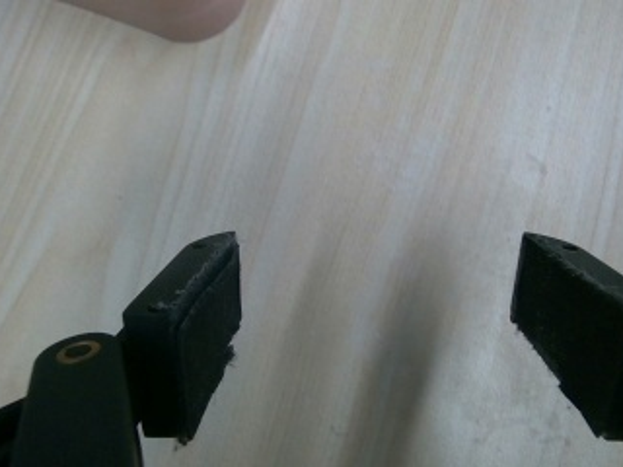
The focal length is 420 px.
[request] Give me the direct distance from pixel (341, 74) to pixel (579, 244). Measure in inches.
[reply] Straight line: 3.9 inches.
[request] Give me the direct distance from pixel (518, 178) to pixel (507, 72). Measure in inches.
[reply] Straight line: 1.5 inches.
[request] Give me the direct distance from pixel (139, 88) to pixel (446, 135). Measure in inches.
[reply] Straight line: 4.3 inches.
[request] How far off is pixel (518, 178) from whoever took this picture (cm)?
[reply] About 13.7 centimeters.
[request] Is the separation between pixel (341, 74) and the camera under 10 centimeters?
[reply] nope
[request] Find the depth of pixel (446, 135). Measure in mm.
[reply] The camera is 141 millimeters from pixel (446, 135).
